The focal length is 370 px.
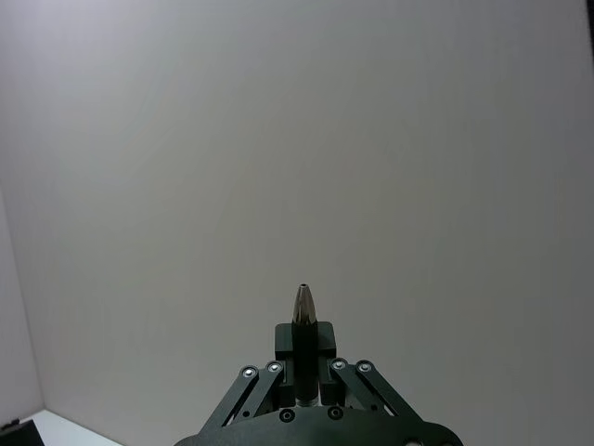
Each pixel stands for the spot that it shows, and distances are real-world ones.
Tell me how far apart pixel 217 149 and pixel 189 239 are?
0.116 m

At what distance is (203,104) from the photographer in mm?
383

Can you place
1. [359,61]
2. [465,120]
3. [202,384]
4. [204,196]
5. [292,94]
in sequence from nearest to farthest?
1. [465,120]
2. [359,61]
3. [292,94]
4. [204,196]
5. [202,384]

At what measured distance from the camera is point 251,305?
390 mm

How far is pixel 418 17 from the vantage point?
0.251 meters

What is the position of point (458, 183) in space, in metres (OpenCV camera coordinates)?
(0.114, -0.028, 0.254)

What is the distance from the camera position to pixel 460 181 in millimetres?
253

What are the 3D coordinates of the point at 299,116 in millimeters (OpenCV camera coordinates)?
(4, -93, 320)

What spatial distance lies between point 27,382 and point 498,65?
34.66 inches

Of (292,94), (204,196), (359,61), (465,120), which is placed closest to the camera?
(465,120)

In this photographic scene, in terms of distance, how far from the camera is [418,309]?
0.932 ft

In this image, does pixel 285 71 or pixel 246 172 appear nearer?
pixel 285 71

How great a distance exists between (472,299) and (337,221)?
0.394 ft

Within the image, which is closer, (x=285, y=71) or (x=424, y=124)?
(x=424, y=124)

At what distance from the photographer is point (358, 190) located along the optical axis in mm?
300

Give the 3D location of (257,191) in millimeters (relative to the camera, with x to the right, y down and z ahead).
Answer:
(-37, -31, 361)

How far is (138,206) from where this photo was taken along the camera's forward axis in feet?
1.557

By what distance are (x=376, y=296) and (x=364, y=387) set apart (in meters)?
0.179

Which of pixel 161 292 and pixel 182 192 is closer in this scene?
pixel 182 192

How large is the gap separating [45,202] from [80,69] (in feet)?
0.848

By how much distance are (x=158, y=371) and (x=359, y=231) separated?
1.238 feet

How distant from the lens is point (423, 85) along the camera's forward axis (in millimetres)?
257

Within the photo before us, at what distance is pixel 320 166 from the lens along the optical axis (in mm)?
316
